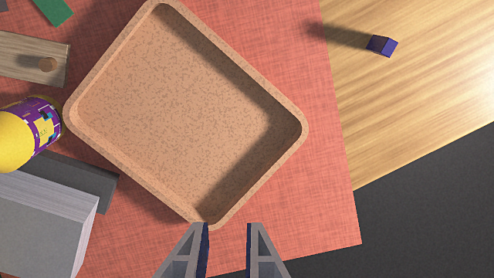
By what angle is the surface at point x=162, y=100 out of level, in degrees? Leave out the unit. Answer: 0
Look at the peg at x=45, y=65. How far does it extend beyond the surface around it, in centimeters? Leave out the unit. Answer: 1.3
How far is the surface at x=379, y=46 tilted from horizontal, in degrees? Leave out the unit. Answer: 89
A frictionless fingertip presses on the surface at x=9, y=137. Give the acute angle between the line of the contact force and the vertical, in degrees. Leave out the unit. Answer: 60
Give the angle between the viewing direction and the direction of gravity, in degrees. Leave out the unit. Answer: 17
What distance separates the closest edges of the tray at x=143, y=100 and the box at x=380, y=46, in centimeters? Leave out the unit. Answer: 9.9
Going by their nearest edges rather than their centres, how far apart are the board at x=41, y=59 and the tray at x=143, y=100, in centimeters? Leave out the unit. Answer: 1.3
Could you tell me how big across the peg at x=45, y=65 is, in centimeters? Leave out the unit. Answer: 1.5
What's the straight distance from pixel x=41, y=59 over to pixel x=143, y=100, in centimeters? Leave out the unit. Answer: 11.4
